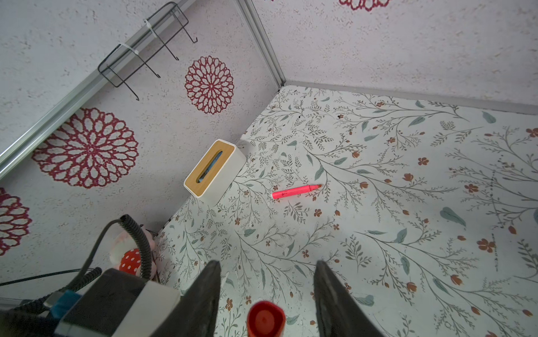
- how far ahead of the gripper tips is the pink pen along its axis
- 11.8 inches
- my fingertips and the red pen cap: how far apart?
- 0.7 inches
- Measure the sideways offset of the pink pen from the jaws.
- 2.8 inches right
